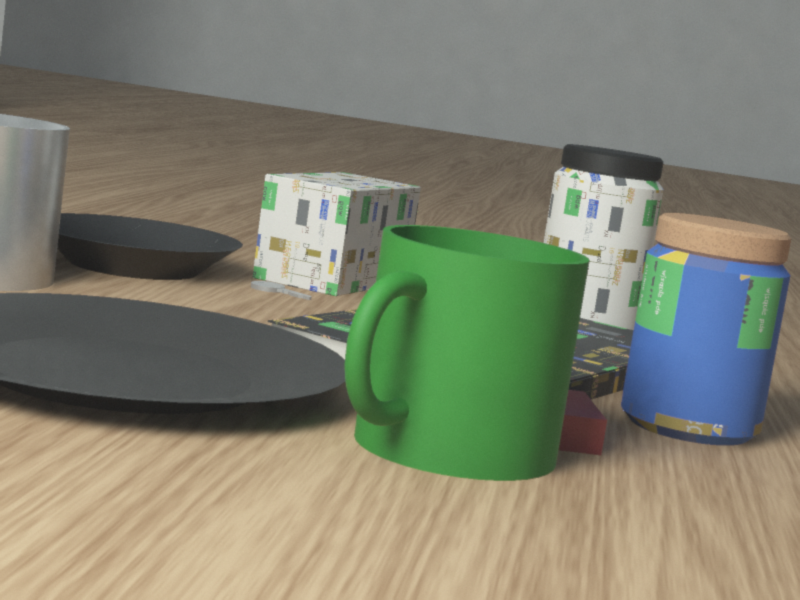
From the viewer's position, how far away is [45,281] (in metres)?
0.87

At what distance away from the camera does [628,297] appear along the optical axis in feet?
3.16

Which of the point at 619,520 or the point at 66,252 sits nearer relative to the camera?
the point at 619,520

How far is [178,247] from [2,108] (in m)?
1.32

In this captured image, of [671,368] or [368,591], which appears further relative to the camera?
[671,368]

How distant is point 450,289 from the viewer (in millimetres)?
585

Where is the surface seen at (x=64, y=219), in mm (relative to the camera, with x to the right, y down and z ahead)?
(-231, -56, 1011)

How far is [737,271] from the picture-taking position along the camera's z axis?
0.70m

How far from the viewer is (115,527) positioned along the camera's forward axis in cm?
48.0

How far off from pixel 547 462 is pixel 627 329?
0.34 meters

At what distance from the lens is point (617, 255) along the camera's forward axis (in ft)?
3.12

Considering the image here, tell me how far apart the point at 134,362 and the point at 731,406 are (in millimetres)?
287

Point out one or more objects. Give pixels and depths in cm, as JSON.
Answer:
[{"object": "plate", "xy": [153, 355], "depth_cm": 71.6}, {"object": "mug", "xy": [465, 352], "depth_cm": 58.7}]

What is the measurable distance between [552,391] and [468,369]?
4.1cm

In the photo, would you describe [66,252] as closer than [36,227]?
No

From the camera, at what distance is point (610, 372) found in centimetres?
79.3

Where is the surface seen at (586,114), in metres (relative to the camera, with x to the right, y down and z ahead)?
(0.452, -0.450, 3.552)

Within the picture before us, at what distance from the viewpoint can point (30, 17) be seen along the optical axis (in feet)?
12.21
